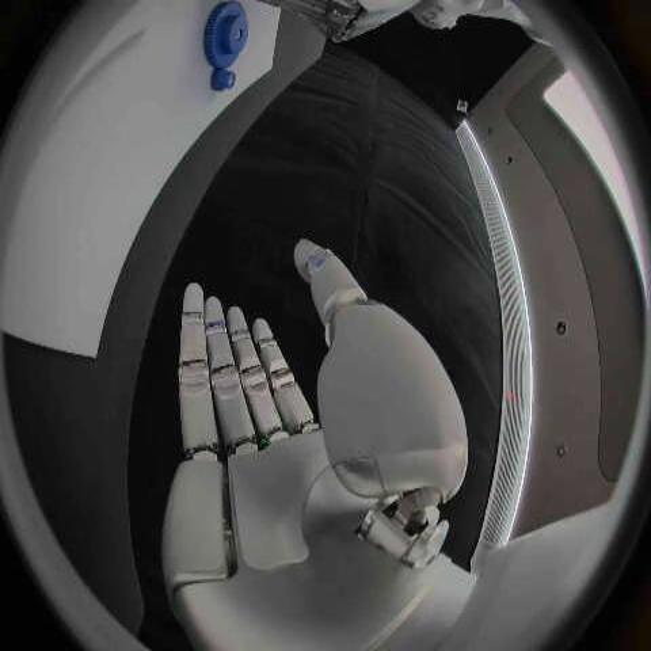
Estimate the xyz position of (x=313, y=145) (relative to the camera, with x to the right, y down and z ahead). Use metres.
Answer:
(-0.031, -0.757, 0.782)

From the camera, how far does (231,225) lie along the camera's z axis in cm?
59.7

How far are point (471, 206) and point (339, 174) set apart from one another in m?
1.400

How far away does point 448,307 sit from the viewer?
81.8cm

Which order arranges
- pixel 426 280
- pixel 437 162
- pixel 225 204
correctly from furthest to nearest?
pixel 437 162 > pixel 426 280 > pixel 225 204

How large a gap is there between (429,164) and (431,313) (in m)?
1.111

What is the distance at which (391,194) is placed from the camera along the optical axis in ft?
2.809

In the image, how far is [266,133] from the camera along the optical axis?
2.380ft

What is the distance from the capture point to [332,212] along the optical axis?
726mm

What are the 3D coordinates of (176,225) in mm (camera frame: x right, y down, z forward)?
(-173, -98, 169)

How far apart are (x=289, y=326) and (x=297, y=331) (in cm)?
3.0

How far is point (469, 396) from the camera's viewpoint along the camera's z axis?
0.764 m

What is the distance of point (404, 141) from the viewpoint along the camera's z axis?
107.2 cm

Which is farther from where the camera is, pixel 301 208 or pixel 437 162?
pixel 437 162

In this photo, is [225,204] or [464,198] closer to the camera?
[225,204]

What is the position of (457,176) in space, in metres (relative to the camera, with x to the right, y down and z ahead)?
(1.358, -1.180, 1.266)

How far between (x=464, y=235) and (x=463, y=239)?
0.198ft

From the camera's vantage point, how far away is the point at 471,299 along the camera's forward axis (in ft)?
2.956

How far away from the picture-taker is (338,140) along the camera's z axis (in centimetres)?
84.0

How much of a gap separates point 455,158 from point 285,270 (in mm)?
2279

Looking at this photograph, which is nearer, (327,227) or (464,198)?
(327,227)

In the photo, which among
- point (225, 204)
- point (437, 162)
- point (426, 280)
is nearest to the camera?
point (225, 204)

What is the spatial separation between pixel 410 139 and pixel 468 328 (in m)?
1.306
